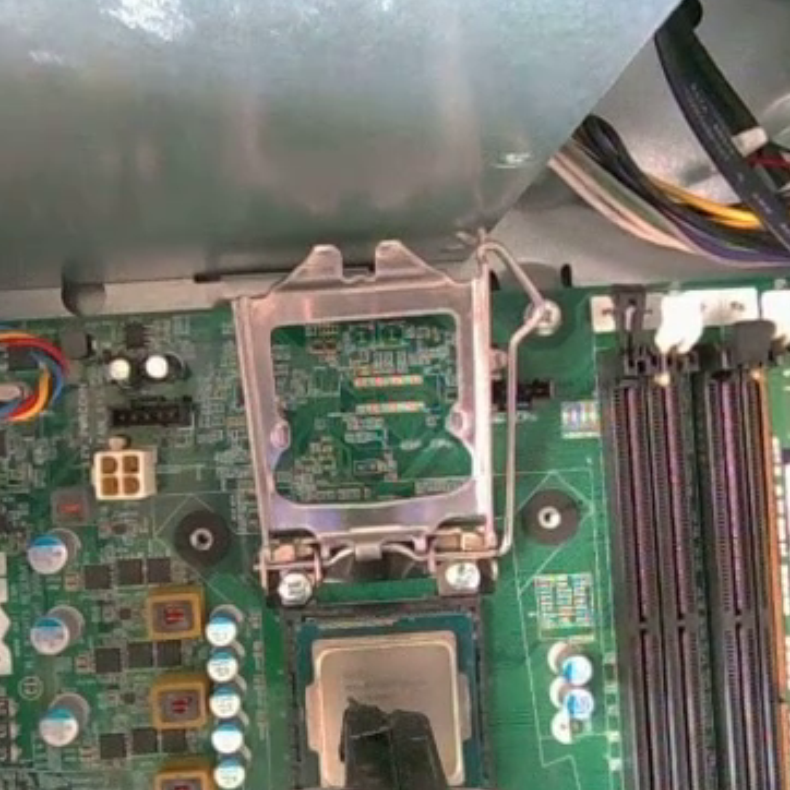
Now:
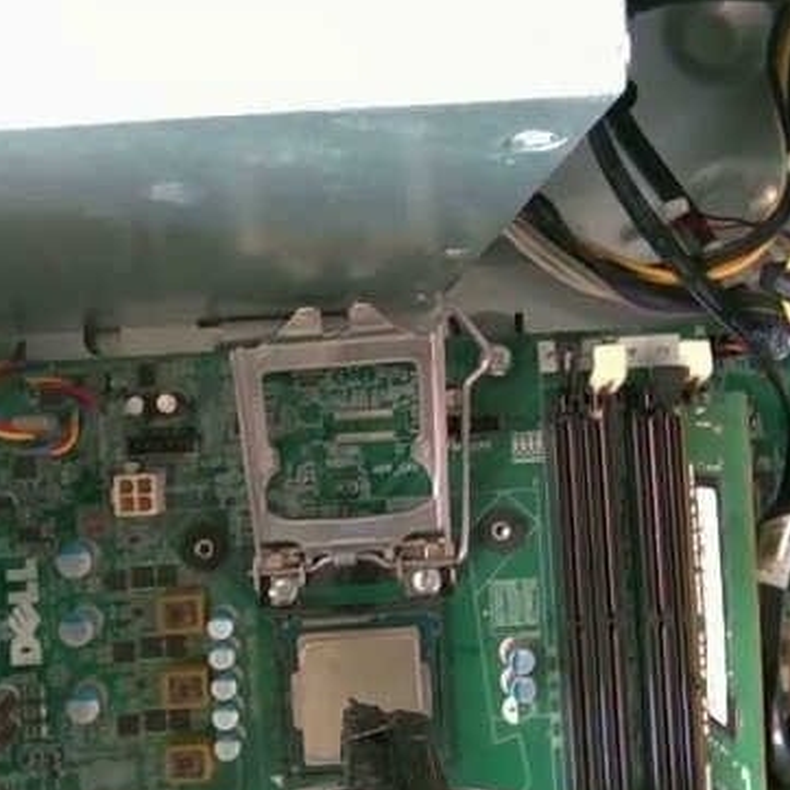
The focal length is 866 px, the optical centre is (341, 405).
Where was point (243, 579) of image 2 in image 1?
[248, 574]
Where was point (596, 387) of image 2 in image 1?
[664, 346]
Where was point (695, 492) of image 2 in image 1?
[781, 469]
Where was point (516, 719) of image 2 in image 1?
[568, 737]
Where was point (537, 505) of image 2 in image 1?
[592, 487]
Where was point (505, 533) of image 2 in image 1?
[554, 520]
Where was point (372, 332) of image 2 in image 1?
[401, 277]
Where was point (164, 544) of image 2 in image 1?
[155, 533]
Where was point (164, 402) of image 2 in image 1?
[154, 365]
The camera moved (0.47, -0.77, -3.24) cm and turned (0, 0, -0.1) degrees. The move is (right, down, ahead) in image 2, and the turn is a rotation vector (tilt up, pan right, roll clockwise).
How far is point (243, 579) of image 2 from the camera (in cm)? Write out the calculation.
Same point in image 1: (248, 574)
Lens distortion: small
Without the rotation = (248, 574) rotated by (0, 0, 0.1) degrees = (248, 574)
Parallax in x = 248 - 243 = 5 px, too small to triangulate
Depth by eye ≈ 22.1 cm
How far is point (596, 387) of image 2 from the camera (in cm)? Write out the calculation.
Same point in image 1: (664, 346)
Lens distortion: small
Without the rotation = (664, 346) rotated by (0, 0, 0.1) degrees = (664, 347)
Parallax in x = 664 - 596 = 68 px
Pixels from centre = 664 - 341 = 323 px
Depth = (focal length * move right - pixels from centre * move ahead) / parallax = (866 * 0.47 - 323 * (-3.24)) / 68 = (407.02 - (-1046.52)) / 68 = 1453.54 / 68 = 21.4 cm
